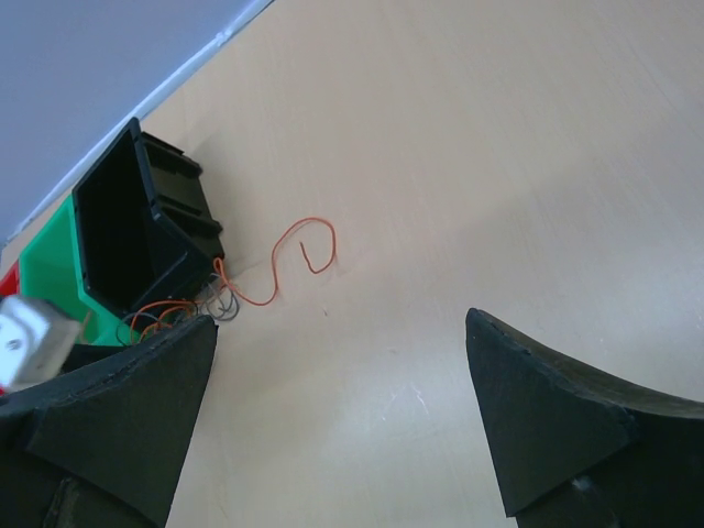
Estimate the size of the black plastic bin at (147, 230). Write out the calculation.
Actual span ≈ 17.2 cm
Edge pixels: (90, 294), (198, 165)
Span in pixels = √((198 − 90)² + (294 − 165)²) = 168 px
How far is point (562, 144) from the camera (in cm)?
27.4
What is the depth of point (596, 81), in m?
0.272
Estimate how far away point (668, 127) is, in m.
0.244
